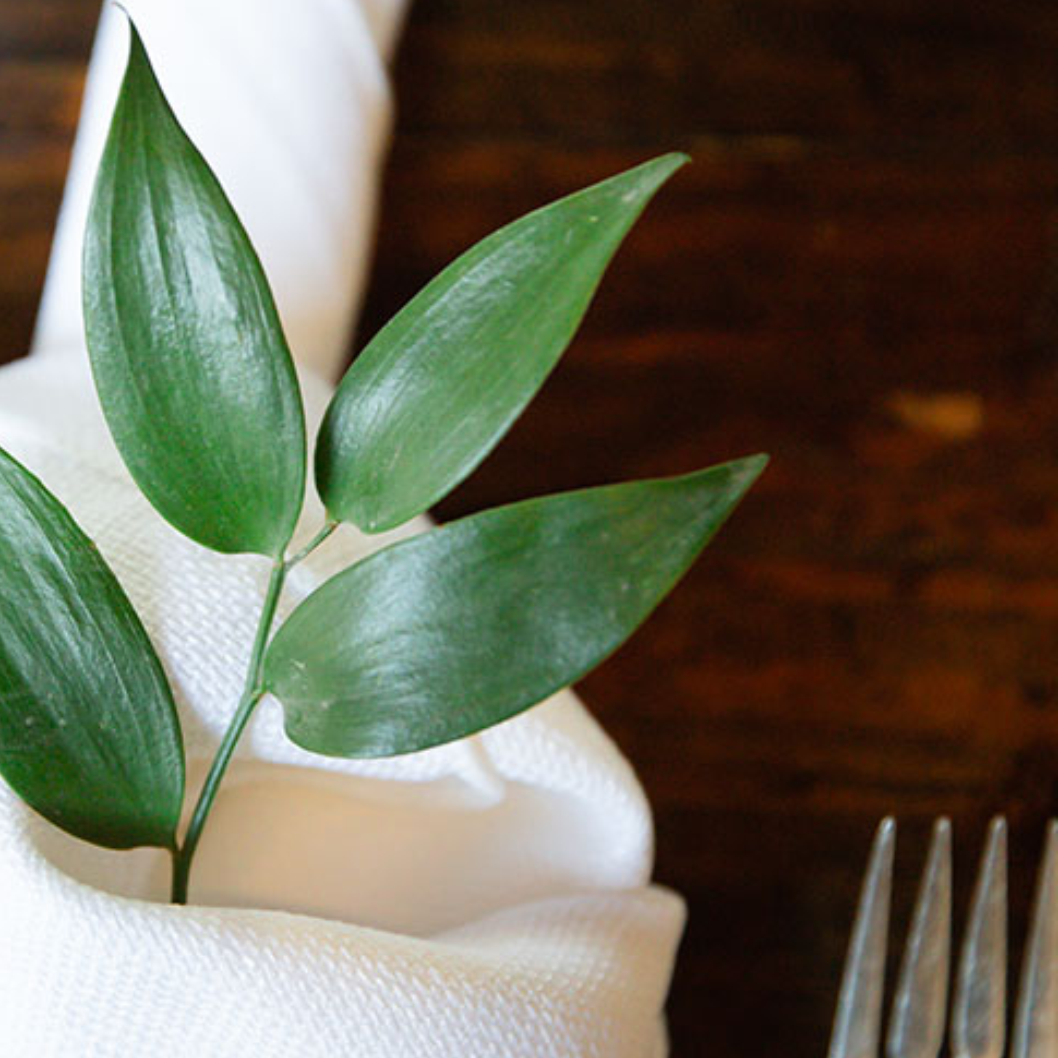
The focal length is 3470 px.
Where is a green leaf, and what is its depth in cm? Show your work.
Position in the image: (188, 337)
Edge pixels: (131, 35), (243, 552)
Size in pixels = sqrt((243 - 131)^2 + (552 - 35)^2) = 529 px
Actual size ≈ 5.4 cm
Distance from the camera = focal length * actual size / size in pixels = 3470 * 5.4 / 529 = 35.4 cm
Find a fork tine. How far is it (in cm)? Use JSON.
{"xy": [860, 984], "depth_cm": 42.4}
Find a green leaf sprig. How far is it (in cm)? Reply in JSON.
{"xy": [256, 489], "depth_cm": 35.2}
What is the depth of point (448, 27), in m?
0.472
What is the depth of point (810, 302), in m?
0.461
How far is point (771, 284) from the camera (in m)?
0.462
